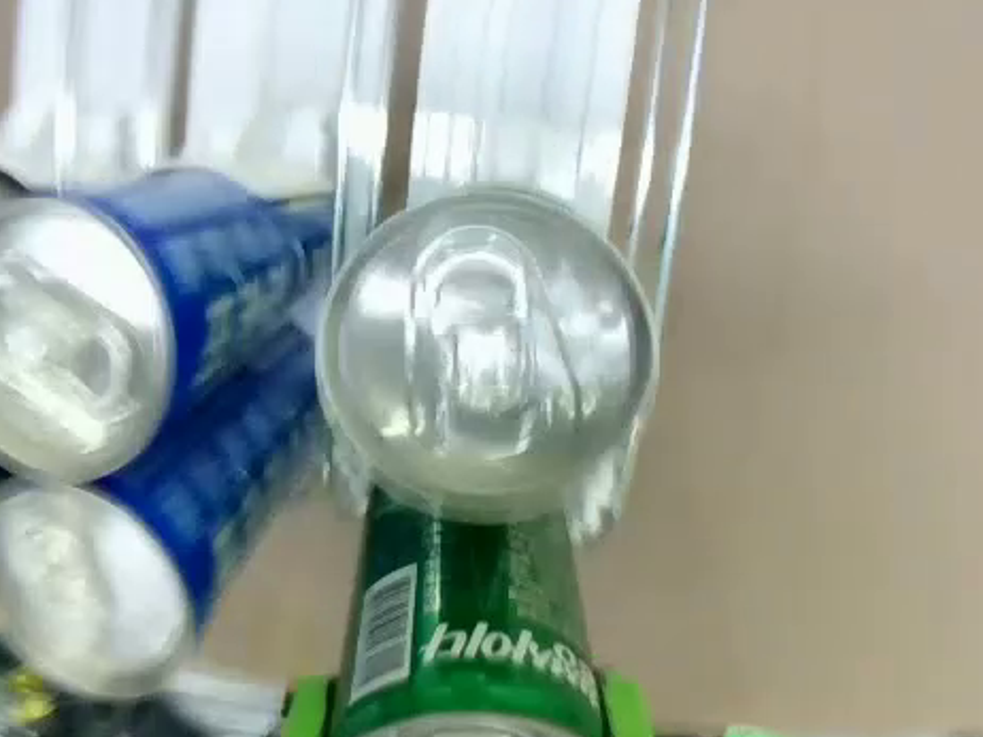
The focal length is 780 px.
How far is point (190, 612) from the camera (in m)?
0.145
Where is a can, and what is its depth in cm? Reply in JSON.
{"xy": [469, 710], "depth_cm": 11.0}
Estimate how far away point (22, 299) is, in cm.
11.6
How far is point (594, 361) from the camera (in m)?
0.174
